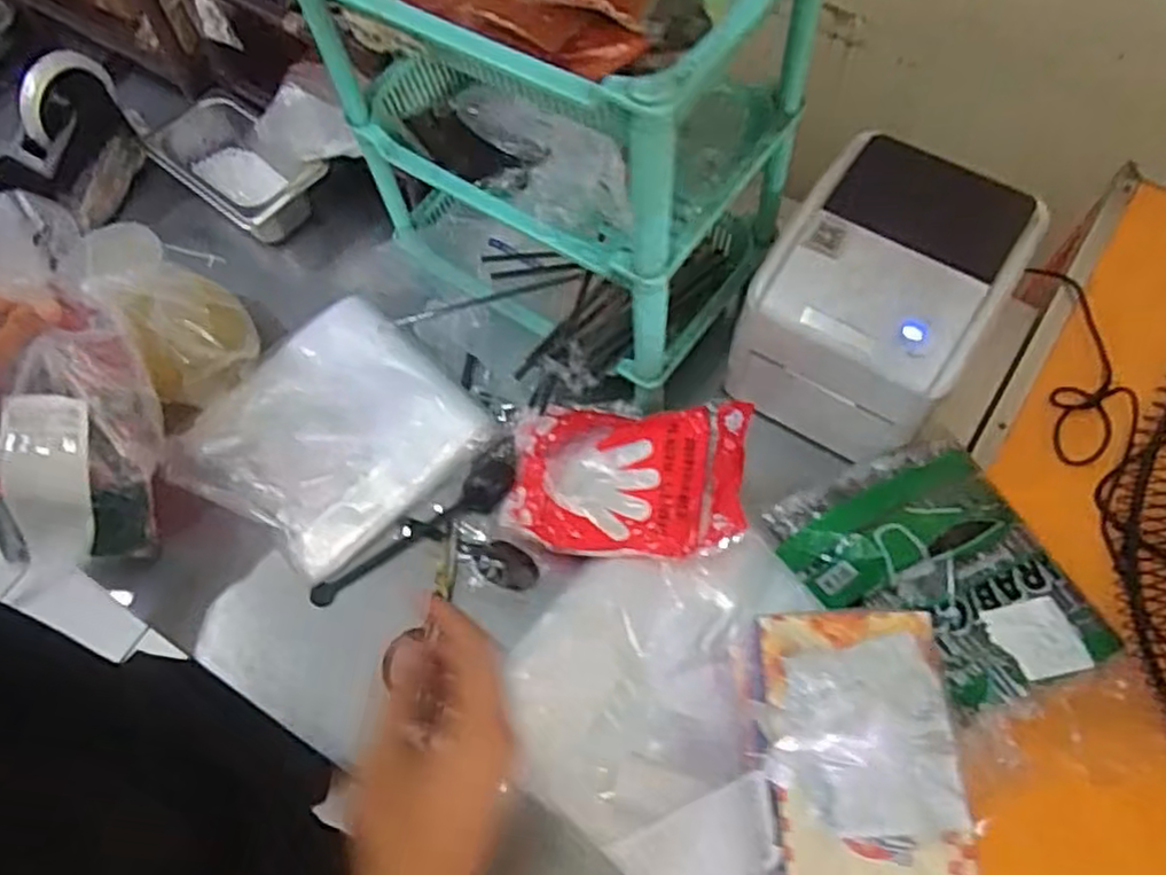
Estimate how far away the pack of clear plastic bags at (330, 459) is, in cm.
70.5
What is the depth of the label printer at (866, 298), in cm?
65.7
